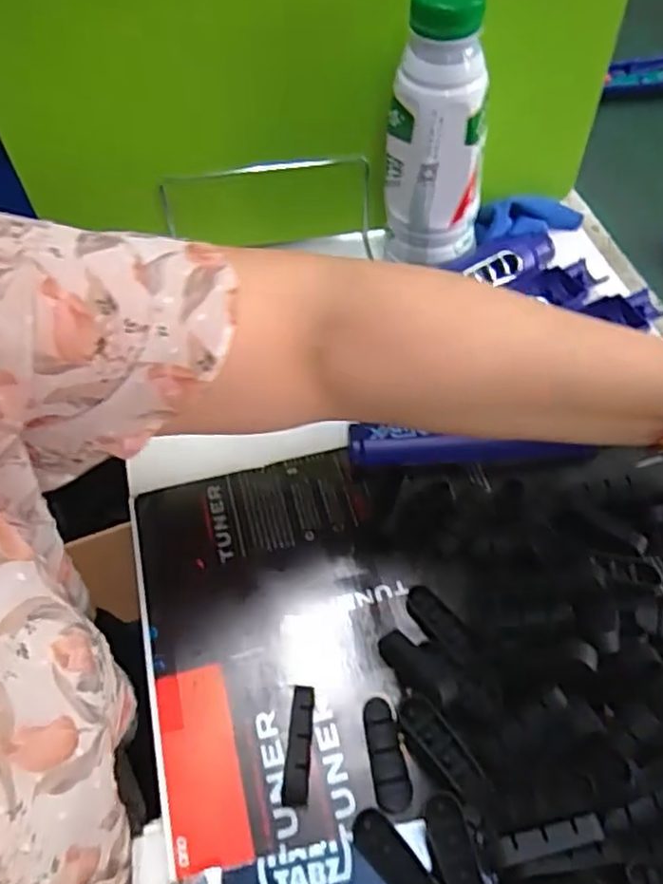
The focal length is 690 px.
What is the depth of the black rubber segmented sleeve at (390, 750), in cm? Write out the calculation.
Opposite edges: (374, 697), (398, 816)
Actual size: about 5.7 cm
Apparent size = sqrt((398 - 374)^2 + (816 - 697)^2) = 121 px
Distance = focal length * actual size / apparent size = 690 * 5.7 / 121 = 32.5 cm
